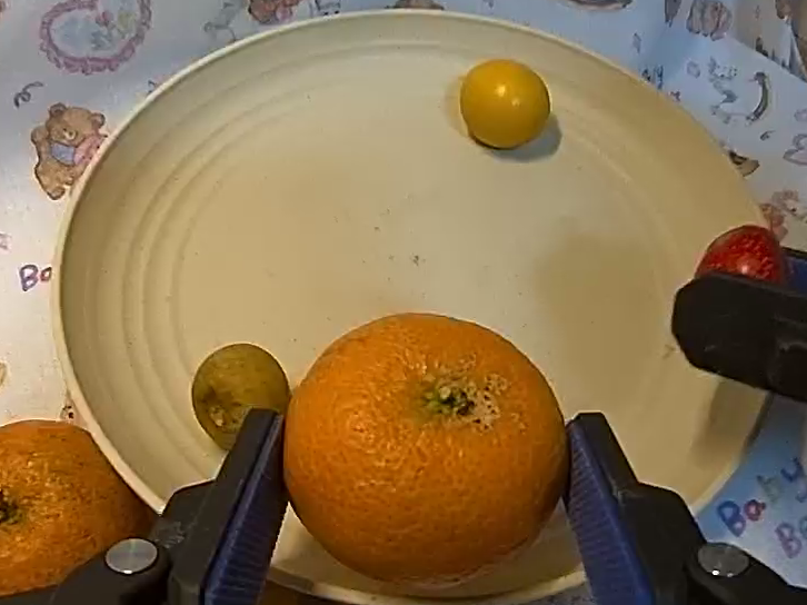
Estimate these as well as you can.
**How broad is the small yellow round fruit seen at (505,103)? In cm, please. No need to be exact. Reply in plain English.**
The small yellow round fruit seen at (505,103) is approximately 3 cm in width.

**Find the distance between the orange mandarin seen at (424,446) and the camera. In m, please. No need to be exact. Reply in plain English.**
In camera coordinates, the orange mandarin seen at (424,446) has a depth of 0.10 m.

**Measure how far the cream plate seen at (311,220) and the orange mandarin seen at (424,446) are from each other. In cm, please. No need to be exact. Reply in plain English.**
The segment joining the cream plate seen at (311,220) and the orange mandarin seen at (424,446) has a length of 11 cm.

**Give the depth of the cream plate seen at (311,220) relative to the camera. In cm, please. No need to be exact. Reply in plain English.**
The range from the camera to the cream plate seen at (311,220) is 20 cm.

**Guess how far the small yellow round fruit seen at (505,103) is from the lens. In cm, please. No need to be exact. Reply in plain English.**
In camera coordinates, the small yellow round fruit seen at (505,103) has a depth of 21 cm.

